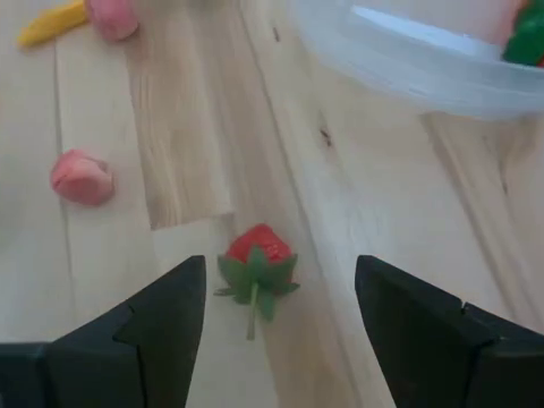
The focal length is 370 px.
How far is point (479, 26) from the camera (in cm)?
21.6
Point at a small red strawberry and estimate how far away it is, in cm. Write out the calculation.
Location: (257, 264)
Endpoints: (234, 298), (287, 245)
Size in the image = sqrt((287 - 234)**2 + (298 - 245)**2) = 75 px
Real size ~ 3.3 cm
Depth = focal length * real size / size in the image = 370 * 3.3 / 75 = 16.3 cm
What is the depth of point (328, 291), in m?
0.180
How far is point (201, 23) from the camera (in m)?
0.233
